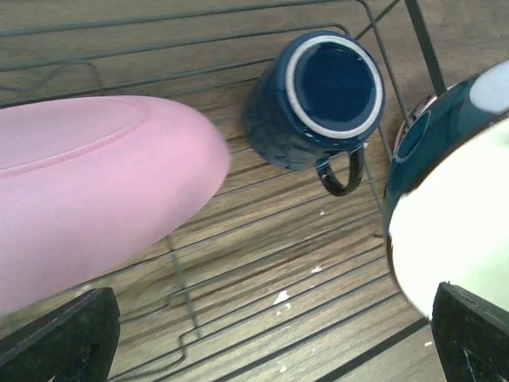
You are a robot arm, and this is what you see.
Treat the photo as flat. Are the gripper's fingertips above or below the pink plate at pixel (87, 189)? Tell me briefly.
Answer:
The gripper's fingertips appear below the pink plate at pixel (87, 189) in the photo.
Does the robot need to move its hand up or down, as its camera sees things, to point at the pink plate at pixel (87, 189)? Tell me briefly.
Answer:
The answer is up.
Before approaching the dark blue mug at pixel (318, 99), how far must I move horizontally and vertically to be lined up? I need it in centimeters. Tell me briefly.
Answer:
I'd say 2.9 cm right and 2.8 cm up.
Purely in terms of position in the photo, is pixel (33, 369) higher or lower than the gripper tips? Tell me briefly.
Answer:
In the photo, pixel (33, 369) appears lower than the gripper tips.
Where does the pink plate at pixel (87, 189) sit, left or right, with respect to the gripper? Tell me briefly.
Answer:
Looks like left.
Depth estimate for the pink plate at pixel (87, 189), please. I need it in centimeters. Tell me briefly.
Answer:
About 11.3 cm.
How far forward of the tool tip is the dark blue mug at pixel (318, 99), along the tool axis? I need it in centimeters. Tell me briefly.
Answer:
That'd be 15.0 cm.
